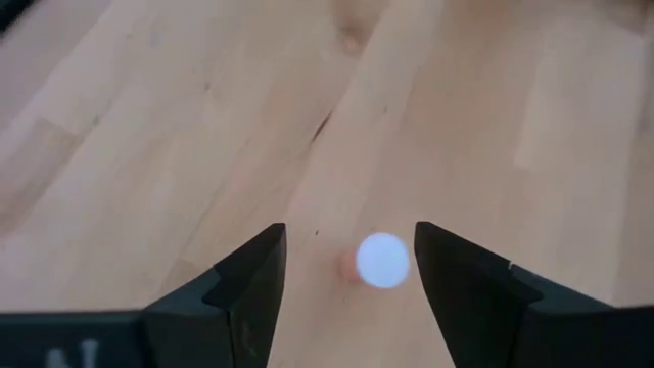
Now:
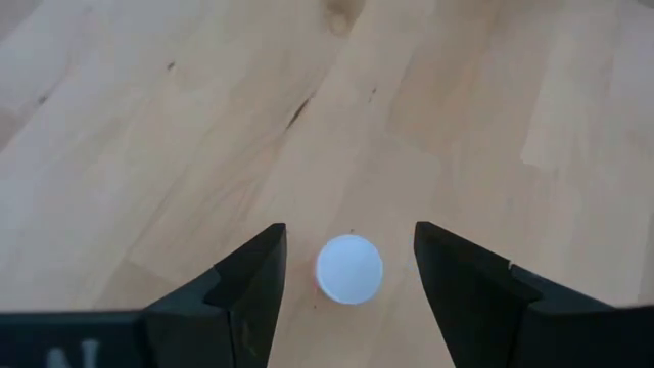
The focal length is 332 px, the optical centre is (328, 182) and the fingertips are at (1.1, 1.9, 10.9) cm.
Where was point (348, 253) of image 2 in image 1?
[381, 248]
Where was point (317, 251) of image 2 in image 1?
[353, 246]
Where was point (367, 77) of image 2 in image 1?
[380, 94]
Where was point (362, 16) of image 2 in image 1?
[373, 37]
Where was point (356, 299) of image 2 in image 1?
[382, 290]
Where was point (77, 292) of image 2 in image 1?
[139, 286]
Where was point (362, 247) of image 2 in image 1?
[392, 243]
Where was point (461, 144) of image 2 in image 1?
[462, 151]
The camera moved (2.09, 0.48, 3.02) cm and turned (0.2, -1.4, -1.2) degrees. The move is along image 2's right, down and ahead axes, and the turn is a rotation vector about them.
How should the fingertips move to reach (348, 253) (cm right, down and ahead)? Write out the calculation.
In image 1: (381, 248)
Lens distortion: small
Without the rotation = (381, 248) rotated by (-0.2, 1.4, 1.2) degrees = (388, 251)
Parallax in x = 388 − 348 = 40 px
Pixels from centre = 388 − 328 = 60 px
Depth = (focal length × move right − pixels from centre × move ahead) ÷ parallax = (332 × 2.09 − 60 × 3.02) ÷ 40 = (693.88 − 181.2) ÷ 40 = 512.68 ÷ 40 = 12.8 cm
Right of the camera = (x − centre x) × depth ÷ focal length = (348 − 328) × 12.8 ÷ 332 = 0.8 cm
Down from the camera = (y − centre y) × depth ÷ focal length = (253 − 182) × 12.8 ÷ 332 = 2.7 cm
Offset = (right, down, depth) − fingertips = (0.8, 2.7, 12.8) − (1.1, 1.9, 10.9) = (-0.3, 0.8, 1.9) cm
Is that point where the fingertips would close? maybe
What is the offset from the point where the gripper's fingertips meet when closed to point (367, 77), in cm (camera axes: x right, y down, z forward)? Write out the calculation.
In image 1: (380, 94)
Lens distortion: small
Without the rotation = (380, 94) rotated by (-0.2, 1.4, 1.2) degrees = (390, 96)
Parallax in x = 390 − 367 = 23 px
Pixels from centre = 390 − 328 = 62 px
Depth = (focal length × move right − pixels from centre × move ahead) ÷ parallax = (332 × 2.09 − 62 × 3.02) ÷ 23 = (693.88 − 187.24) ÷ 23 = 506.64 ÷ 23 = 22.0 cm
Right of the camera = (x − centre x) × depth ÷ focal length = (367 − 328) × 22.0 ÷ 332 = 2.6 cm
Down from the camera = (y − centre y) × depth ÷ focal length = (77 − 182) × 22.0 ÷ 332 = -7.0 cm
Offset = (right, down, depth) − fingertips = (2.6, -7.0, 22.0) − (1.1, 1.9, 10.9) = (1.5, -8.9, 11.1) cm
Is that point where the fingertips would close? no
